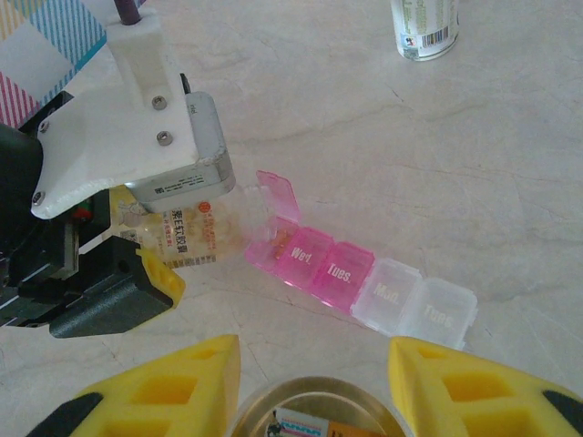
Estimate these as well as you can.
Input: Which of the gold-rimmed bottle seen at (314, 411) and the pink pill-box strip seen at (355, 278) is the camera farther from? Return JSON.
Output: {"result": "pink pill-box strip"}
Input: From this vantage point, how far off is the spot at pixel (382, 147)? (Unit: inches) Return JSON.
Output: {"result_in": 10.9}
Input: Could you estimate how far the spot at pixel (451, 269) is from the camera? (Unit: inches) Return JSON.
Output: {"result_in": 8.4}
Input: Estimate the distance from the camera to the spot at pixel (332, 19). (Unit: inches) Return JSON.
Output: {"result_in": 15.0}
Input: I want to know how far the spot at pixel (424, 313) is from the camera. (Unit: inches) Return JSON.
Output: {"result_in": 8.2}
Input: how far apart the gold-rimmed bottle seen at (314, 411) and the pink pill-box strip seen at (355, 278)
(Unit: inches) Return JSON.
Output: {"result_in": 5.3}
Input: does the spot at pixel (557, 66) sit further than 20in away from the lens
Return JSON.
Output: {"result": false}
